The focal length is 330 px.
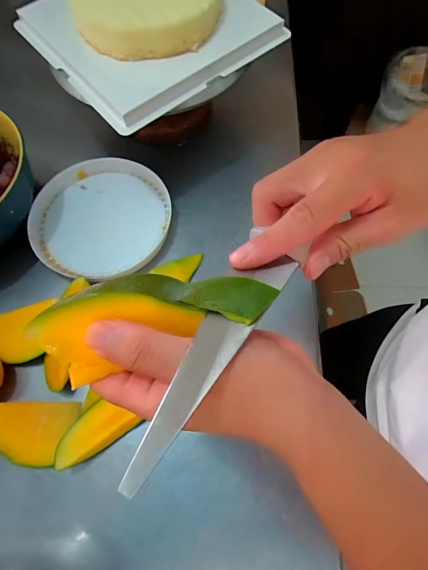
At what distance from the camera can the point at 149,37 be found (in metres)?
0.394

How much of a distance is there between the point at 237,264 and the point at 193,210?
0.359 m

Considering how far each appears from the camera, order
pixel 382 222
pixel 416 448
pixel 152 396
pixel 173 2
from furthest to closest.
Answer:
1. pixel 173 2
2. pixel 416 448
3. pixel 382 222
4. pixel 152 396

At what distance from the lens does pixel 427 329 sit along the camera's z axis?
28.9 cm

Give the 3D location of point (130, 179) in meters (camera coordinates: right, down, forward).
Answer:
(-0.133, -0.170, 0.525)

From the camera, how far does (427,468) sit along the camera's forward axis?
0.248 metres

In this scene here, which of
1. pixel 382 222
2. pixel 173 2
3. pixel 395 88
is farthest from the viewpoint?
pixel 395 88

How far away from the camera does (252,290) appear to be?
0.507 feet

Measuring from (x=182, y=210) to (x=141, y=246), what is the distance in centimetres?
8.7

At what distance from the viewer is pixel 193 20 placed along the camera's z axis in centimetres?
40.1

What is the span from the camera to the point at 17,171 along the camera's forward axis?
1.535ft

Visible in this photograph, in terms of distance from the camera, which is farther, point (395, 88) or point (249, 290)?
point (395, 88)

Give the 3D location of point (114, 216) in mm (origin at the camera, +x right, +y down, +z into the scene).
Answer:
(-154, -106, 505)

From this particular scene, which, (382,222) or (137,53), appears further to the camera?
(137,53)

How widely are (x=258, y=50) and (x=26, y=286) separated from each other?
18.09 inches

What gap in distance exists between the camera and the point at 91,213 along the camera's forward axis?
504mm

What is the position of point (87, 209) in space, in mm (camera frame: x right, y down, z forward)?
(-195, -117, 506)

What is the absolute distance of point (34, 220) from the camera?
0.490 metres

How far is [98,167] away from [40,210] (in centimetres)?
11.2

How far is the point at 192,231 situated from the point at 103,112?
193mm

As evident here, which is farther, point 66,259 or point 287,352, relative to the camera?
point 66,259

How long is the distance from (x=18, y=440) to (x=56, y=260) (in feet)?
0.766

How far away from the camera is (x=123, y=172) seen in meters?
0.528
